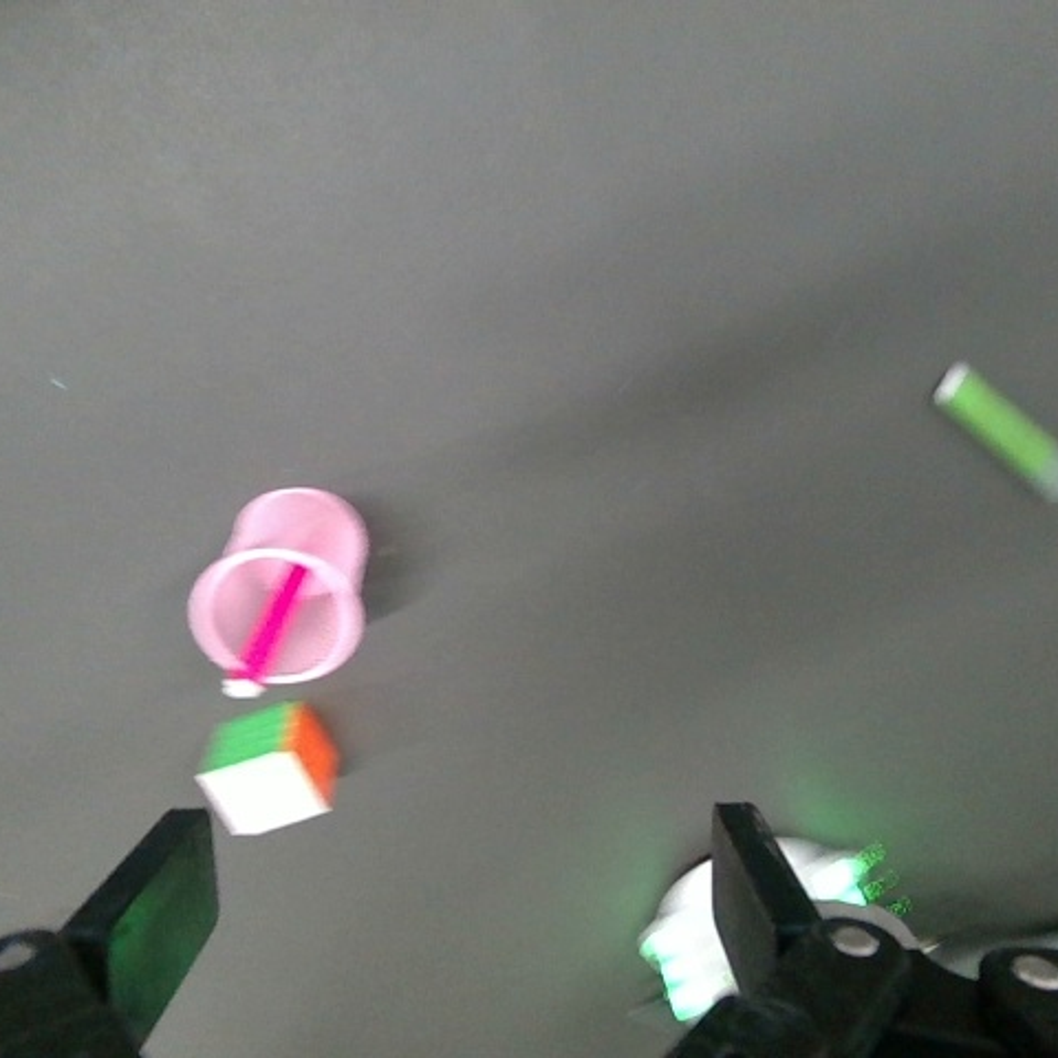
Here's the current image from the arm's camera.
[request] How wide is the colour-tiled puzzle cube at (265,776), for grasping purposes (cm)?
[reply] Maybe 9.6 cm.
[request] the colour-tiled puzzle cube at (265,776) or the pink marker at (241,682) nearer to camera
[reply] The pink marker is closer.
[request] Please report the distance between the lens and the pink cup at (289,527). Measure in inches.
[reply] About 20.7 in from the camera.
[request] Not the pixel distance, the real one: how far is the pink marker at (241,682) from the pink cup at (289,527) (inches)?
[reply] Around 3.8 in.
